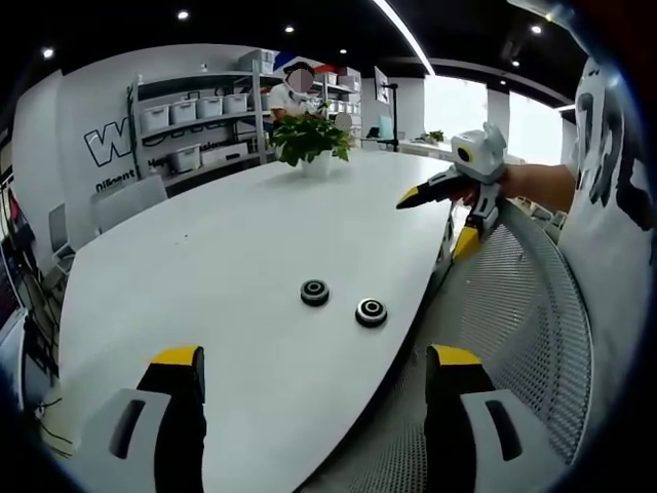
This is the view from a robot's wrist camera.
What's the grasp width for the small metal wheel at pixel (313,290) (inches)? About 1.6 in.
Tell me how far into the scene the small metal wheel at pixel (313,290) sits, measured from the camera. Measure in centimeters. About 32.0 cm.
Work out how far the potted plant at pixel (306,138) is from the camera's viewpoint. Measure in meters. About 0.828 m.
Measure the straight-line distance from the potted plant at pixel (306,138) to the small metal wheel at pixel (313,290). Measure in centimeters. About 73.6 cm.
